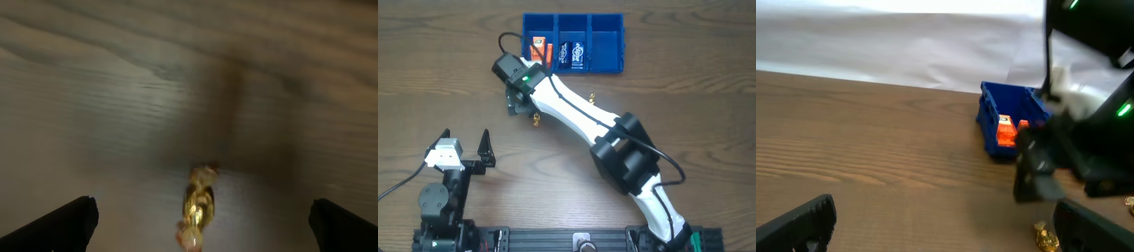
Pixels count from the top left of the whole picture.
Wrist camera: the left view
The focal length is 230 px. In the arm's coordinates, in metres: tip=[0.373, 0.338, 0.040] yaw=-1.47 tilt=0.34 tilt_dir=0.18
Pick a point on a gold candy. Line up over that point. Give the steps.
Gold candy: at (198, 204)
Going straight down, the gripper lands at: (209, 161)
Gap right in the image ≈ -0.006 m
Gap up in the image ≈ -0.025 m
Image right, in the arm's axes = (cos(yaw), sin(yaw)) = (cos(-1.47), sin(-1.47)) = (0.101, -0.995)
Image up, in the arm's axes = (-sin(yaw), cos(yaw)) = (0.995, 0.101)
Move = gap right · image right + gap up · image up = -0.006 · (0.101, -0.995) + (-0.025) · (0.995, 0.101) = (-0.025, 0.003) m
Target = tip + move = (0.373, 0.338) + (-0.025, 0.003) = (0.348, 0.341) m
Distance to move = √((-0.025)² + 0.003²) = 0.025 m
Lined up before the move (within 0.02 m)? 0.025 ≥ 0.02, so no
